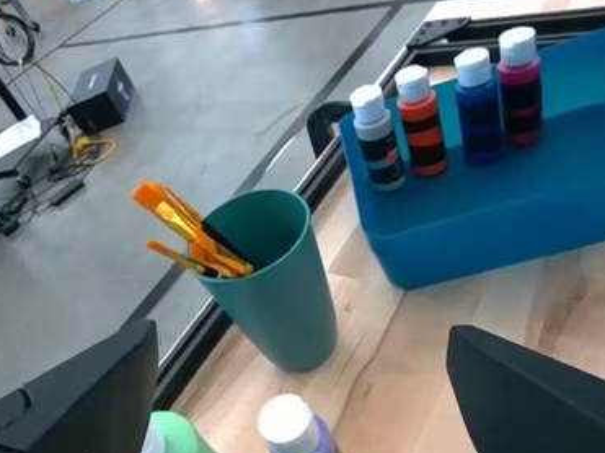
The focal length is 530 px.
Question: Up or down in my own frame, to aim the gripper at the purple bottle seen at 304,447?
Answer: down

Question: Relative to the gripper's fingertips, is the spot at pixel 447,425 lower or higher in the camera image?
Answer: lower

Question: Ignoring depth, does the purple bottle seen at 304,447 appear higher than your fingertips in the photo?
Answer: no

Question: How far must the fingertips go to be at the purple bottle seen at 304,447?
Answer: 6.6 in

